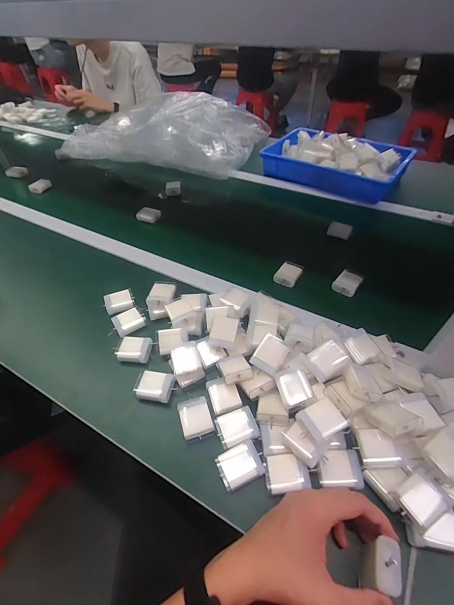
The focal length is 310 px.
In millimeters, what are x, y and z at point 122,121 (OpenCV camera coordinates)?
(-394, -684, 1155)

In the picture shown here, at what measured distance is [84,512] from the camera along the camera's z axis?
0.91m

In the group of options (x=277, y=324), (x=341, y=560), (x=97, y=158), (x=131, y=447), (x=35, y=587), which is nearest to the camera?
(x=341, y=560)

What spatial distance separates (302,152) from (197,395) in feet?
2.43

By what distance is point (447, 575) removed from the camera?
0.31 metres

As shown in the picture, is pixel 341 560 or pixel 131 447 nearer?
pixel 341 560

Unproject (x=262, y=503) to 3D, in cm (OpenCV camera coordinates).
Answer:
(4.2, 23.6, 36.1)

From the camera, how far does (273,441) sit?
38.9cm

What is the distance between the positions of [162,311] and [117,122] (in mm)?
982

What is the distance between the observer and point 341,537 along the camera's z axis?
0.33 meters

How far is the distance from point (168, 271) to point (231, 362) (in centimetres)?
27.3

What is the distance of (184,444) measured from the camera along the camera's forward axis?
15.94 inches

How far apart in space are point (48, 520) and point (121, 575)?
0.65 metres

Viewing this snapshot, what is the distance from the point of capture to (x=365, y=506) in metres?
0.30

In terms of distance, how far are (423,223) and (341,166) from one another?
0.863 ft

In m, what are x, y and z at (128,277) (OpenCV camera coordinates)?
(-0.216, -0.054, 0.668)

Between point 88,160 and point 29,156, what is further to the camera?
point 29,156

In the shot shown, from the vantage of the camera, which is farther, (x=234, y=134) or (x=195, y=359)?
(x=234, y=134)

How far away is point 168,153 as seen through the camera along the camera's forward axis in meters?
0.95

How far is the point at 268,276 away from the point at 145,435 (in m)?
0.36

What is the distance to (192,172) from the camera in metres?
0.95

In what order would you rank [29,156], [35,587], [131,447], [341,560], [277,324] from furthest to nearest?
1. [29,156]
2. [35,587]
3. [277,324]
4. [131,447]
5. [341,560]

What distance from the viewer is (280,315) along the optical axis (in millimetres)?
506
